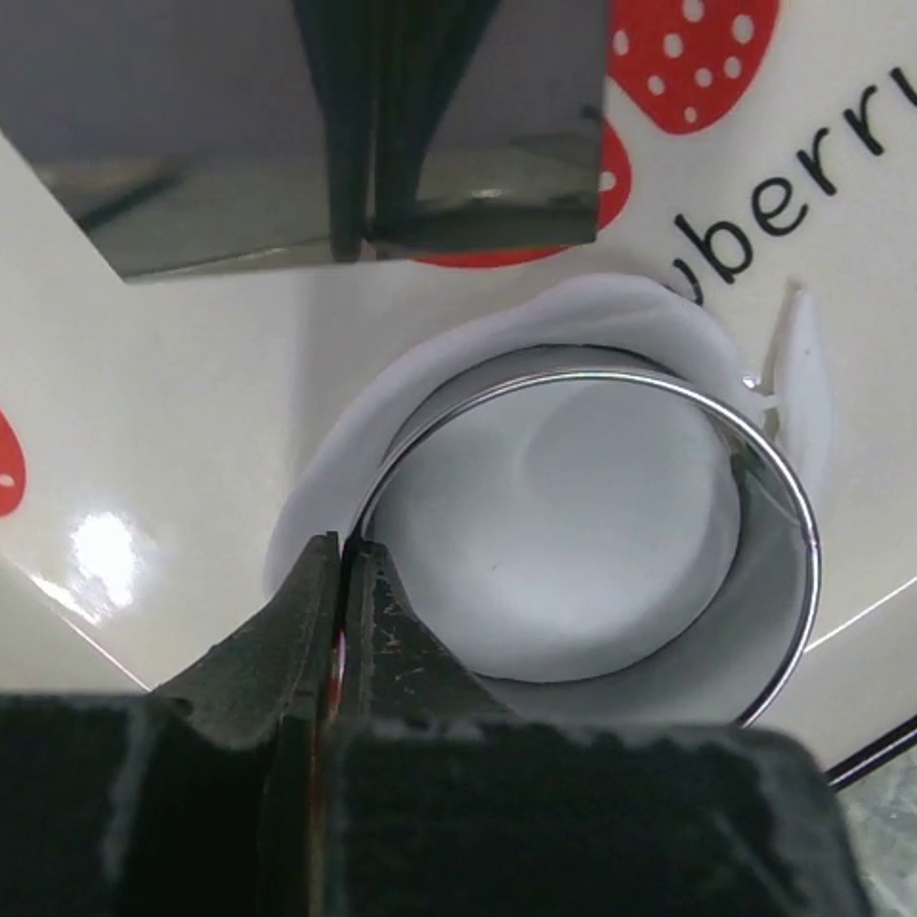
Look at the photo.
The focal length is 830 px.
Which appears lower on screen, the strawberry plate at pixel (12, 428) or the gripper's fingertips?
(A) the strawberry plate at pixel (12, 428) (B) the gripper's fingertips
(B)
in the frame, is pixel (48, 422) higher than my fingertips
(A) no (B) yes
(B)
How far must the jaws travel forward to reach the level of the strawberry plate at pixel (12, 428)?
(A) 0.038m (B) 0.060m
(A)
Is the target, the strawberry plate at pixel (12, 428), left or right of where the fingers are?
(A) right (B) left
(B)
